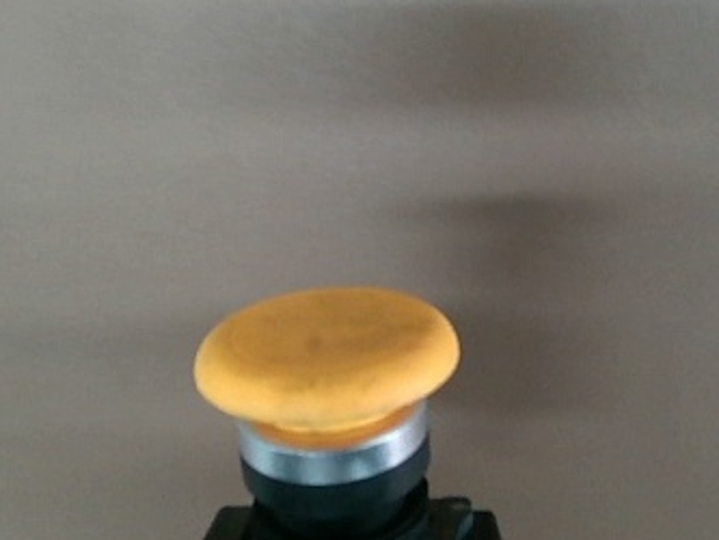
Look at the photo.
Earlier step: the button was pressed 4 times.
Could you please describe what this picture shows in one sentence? A yellow-orange mushroom-shaped push button with a silver ring and a black base stands in front of a plain greyish surface with soft shadows.
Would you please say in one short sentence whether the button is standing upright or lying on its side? The button is standing upright.
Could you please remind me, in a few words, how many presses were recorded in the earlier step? 4 times
Which is farther from the spot the photo was taken from, the surface at (378, 1) or the button near (329, 357)? surface at (378, 1)
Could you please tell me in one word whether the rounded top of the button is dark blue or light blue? Yellow-orange
